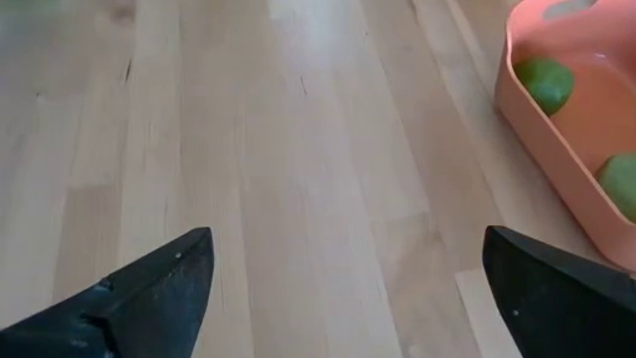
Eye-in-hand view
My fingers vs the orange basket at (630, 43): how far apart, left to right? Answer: 25.0 centimetres to the right
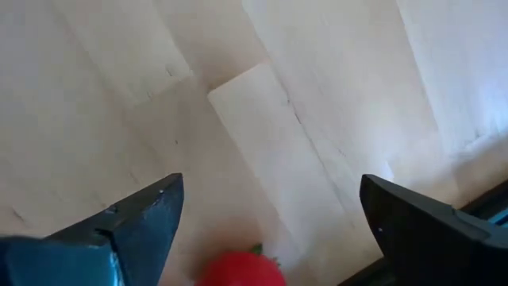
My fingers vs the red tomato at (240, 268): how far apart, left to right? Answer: 1.8 centimetres to the left
